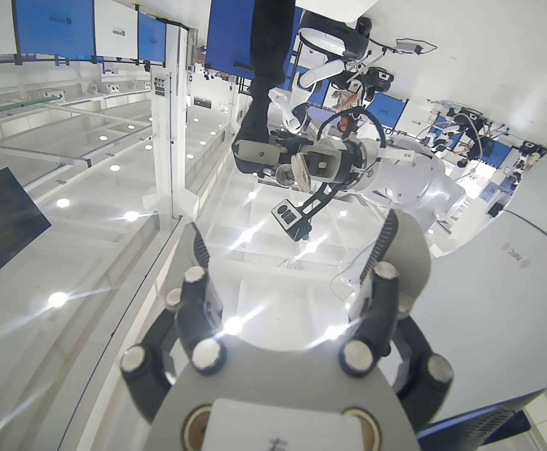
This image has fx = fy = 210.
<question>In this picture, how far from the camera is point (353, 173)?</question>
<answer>0.9ft</answer>
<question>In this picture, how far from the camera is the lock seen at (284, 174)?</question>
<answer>0.8ft</answer>
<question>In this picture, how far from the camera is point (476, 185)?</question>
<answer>10.6ft</answer>
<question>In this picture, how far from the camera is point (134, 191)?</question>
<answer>13.7ft</answer>
